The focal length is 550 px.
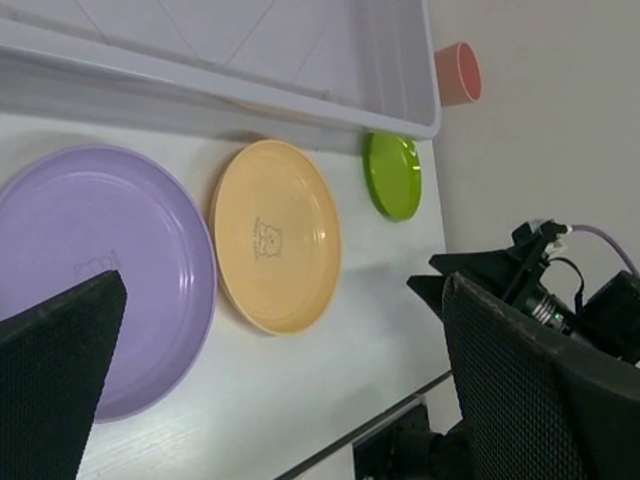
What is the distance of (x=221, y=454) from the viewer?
0.494 metres

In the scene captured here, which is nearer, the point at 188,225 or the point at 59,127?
the point at 59,127

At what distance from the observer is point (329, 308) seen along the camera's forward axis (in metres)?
0.654

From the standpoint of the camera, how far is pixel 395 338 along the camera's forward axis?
2.542 feet

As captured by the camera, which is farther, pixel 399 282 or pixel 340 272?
pixel 399 282

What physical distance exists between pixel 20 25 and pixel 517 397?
0.935 ft

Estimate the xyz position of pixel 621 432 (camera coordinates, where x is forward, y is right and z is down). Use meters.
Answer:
(0.066, 0.035, 0.023)

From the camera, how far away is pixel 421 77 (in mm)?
704

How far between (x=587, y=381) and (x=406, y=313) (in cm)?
74.1

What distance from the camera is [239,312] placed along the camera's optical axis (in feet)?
1.688

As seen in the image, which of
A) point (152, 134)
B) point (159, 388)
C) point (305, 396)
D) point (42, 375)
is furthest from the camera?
point (305, 396)

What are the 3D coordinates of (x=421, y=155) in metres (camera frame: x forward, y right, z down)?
(0.913, 0.167, -0.141)

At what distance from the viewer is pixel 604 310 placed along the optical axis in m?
0.532

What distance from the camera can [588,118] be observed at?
839mm

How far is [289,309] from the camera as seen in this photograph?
1.922ft

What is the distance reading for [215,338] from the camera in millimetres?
502

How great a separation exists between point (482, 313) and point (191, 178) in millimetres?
415

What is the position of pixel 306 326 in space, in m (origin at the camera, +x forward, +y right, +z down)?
(0.582, -0.014, 0.090)

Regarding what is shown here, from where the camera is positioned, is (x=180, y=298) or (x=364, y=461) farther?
(x=364, y=461)

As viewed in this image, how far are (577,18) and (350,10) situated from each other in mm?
367

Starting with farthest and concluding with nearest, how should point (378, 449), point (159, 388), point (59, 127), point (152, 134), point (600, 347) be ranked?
point (378, 449) > point (600, 347) > point (152, 134) > point (159, 388) > point (59, 127)

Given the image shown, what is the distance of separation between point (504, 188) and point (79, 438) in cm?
88.4

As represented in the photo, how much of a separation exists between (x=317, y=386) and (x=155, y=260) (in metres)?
0.259
